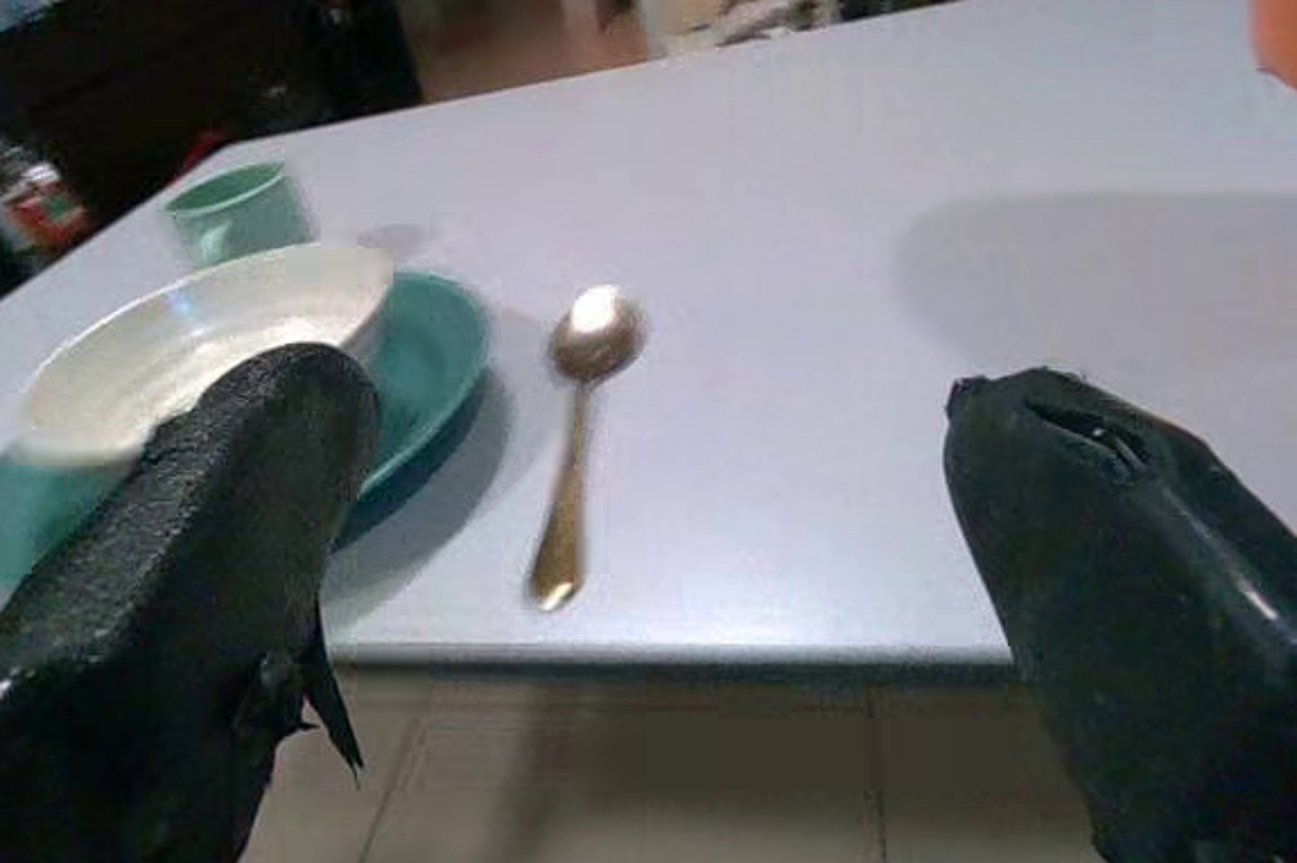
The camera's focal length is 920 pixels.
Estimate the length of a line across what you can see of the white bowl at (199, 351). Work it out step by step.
Physical size ≈ 15.3 cm
Edges: (14, 424), (393, 276)
Apparent size = √((393 − 14)² + (424 − 276)²) = 407 px
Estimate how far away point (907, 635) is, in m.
0.251
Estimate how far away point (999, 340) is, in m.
0.355
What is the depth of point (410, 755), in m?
0.992
